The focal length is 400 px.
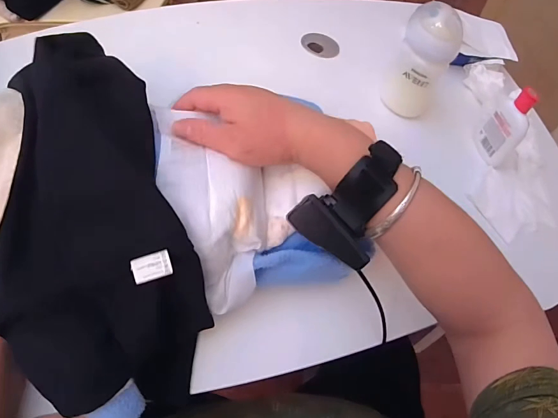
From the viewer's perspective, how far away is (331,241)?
0.993 feet

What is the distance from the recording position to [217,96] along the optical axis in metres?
0.310

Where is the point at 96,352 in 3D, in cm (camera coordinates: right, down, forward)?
(-11.6, 9.4, 22.4)

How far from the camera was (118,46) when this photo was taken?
0.538m

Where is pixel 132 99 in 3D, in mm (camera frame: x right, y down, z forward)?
(-111, -87, 283)

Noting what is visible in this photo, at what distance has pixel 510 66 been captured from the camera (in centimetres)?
149.5

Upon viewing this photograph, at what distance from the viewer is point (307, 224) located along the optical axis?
1.008 feet

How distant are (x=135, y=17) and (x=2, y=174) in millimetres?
447

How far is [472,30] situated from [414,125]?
27.7cm

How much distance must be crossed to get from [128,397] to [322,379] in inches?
16.33

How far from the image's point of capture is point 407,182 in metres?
0.275

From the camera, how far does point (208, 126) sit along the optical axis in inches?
12.04

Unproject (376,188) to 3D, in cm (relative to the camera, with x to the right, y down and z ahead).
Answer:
(6.9, -1.5, 27.3)

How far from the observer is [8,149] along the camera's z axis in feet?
0.687

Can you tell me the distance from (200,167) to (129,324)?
0.126 meters

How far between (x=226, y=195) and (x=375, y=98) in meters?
0.339

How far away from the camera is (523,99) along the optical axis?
1.363 ft
